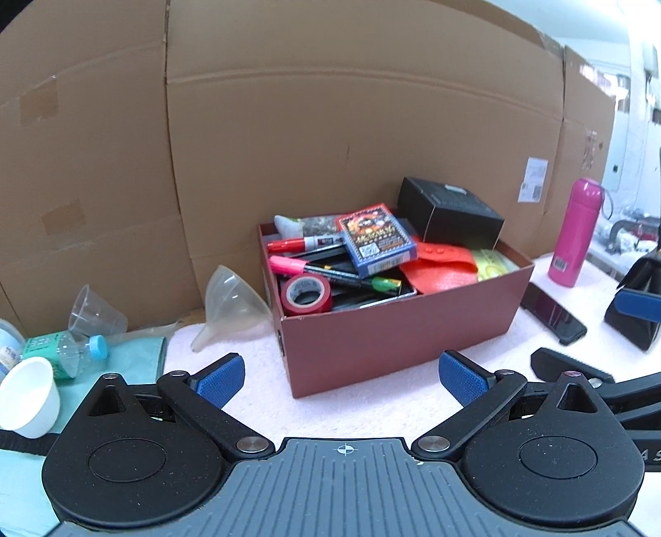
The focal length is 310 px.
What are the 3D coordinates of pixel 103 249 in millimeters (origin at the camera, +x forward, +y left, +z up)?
(300, 283, 35)

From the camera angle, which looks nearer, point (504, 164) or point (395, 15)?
point (395, 15)

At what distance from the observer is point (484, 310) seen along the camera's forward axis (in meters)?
0.298

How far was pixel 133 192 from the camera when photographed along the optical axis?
0.284m

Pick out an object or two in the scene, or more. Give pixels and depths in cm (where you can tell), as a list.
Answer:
- clear cup (97, 314)
- white cup (29, 397)
- red tape roll (307, 293): 28.1 cm
- clear funnel (236, 306)
- red-brown cardboard box (397, 331): 26.6 cm
- blue card pack (374, 239): 30.5 cm

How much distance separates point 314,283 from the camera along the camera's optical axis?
277 millimetres

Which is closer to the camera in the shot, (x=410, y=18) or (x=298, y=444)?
(x=298, y=444)

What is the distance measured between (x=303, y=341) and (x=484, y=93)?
420 millimetres

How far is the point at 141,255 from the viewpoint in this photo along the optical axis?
0.325 metres

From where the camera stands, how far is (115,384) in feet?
0.246

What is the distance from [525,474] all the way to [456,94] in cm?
44.0

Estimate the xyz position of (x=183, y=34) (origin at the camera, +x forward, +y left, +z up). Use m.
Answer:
(0.214, 0.156, 0.248)

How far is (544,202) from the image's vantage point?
0.525 metres

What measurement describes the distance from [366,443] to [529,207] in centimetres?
60.6

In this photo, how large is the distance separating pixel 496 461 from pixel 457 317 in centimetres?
25.0

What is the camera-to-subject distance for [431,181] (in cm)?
37.9

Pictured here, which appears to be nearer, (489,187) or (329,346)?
(329,346)

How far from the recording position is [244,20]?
0.750ft
